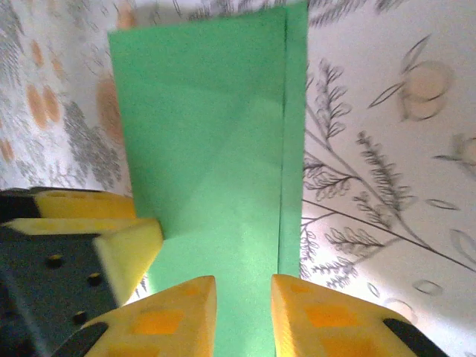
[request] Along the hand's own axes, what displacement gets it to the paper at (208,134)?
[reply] 1.4 centimetres left; 3.7 centimetres up; 4.8 centimetres forward
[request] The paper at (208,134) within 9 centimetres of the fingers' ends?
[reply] Yes
